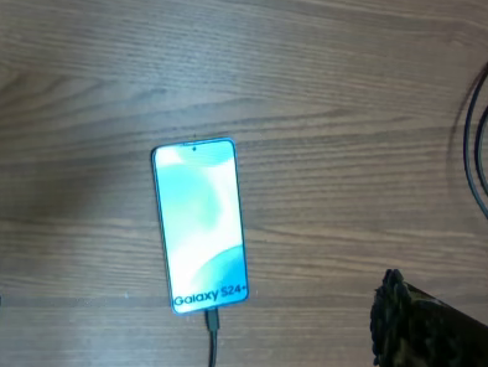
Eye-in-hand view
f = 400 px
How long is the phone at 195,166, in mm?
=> It's 159 millimetres long.
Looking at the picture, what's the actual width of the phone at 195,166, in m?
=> 0.074 metres or so.
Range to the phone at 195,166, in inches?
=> The depth is 14.2 inches.
